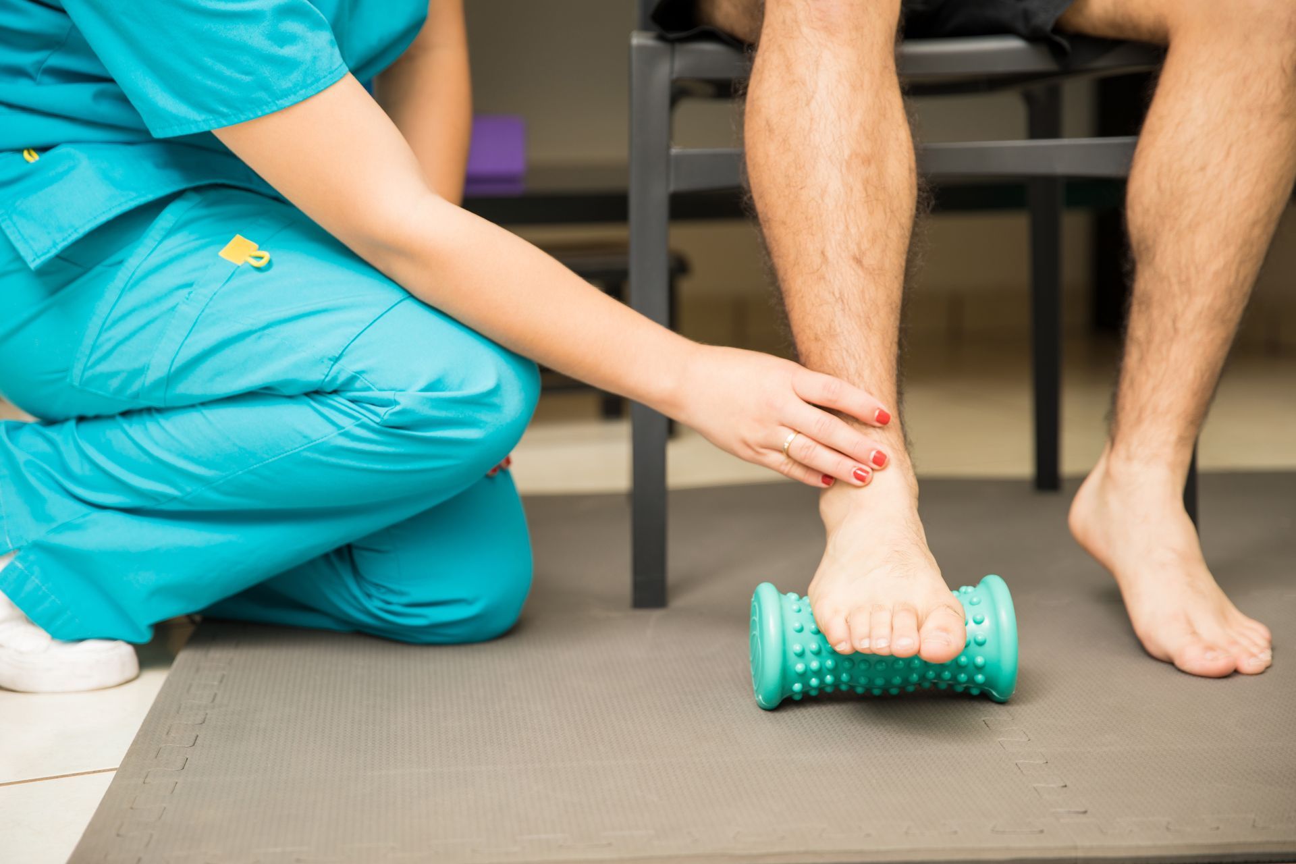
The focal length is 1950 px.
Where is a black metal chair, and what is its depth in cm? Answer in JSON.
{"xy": [936, 160], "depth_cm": 143.4}
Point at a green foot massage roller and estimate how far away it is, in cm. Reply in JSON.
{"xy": [876, 675], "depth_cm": 122.4}
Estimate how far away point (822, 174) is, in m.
1.289
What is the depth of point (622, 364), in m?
1.271
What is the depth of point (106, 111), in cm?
132.1
